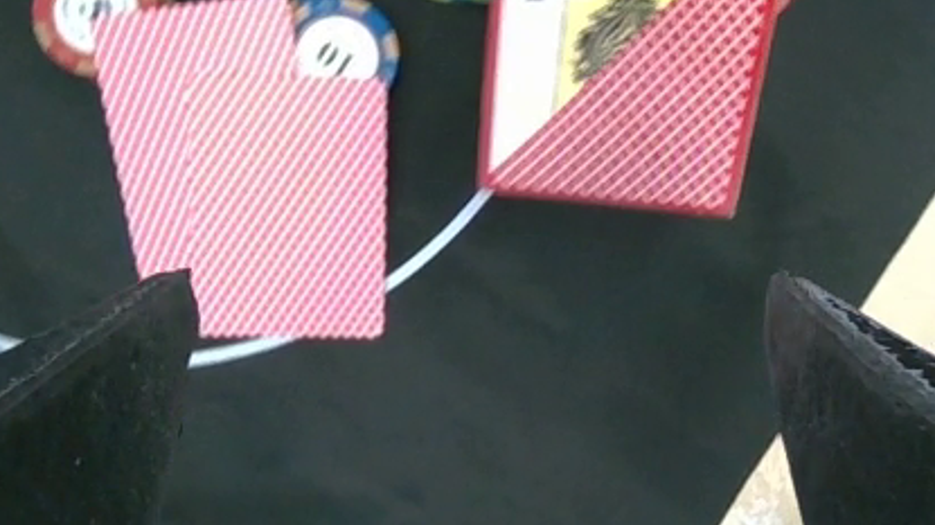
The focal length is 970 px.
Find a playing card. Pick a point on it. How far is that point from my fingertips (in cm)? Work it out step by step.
Where the fingertips would meet: pixel (478, 296), depth: about 14.8 cm
Playing card: pixel (280, 246), depth: about 32.0 cm
Ahead = object depth - fingertip depth = 32.0 - 14.8 = 17.2 cm
Right of the fingertips: about -7.5 cm
Down from the fingertips: about 1.2 cm
Straight-line distance = sqrt(ahead^2 + right^2 + down^2) = sqrt(17.2^2 + (-7.5)^2 + 1.2^2) = 18.8 cm
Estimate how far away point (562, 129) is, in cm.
23.3
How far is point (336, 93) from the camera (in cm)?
31.2
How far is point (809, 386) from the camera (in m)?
0.13
